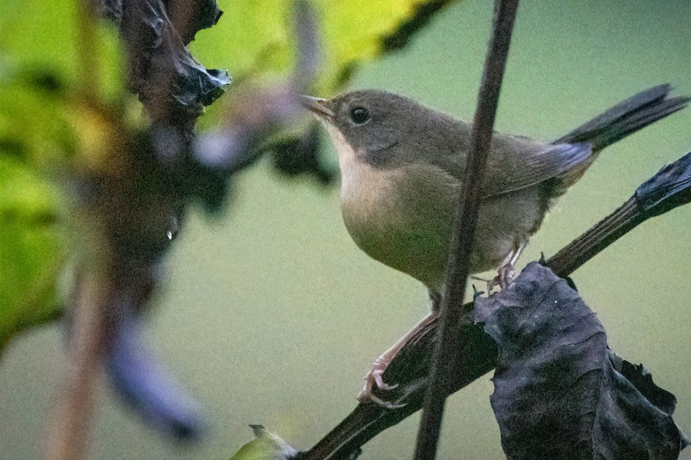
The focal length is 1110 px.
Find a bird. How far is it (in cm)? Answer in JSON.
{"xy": [431, 176], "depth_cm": 32.2}
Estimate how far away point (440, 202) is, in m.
0.309
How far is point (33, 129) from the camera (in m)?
0.232
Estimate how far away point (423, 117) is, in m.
0.330
